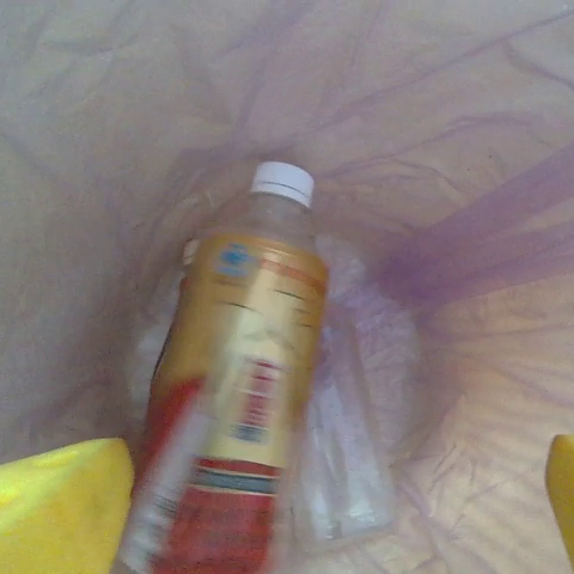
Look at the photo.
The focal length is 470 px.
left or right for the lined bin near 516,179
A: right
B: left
A

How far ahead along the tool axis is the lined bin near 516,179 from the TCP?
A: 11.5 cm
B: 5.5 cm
A

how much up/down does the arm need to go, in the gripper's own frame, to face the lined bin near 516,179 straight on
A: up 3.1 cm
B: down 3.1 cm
A

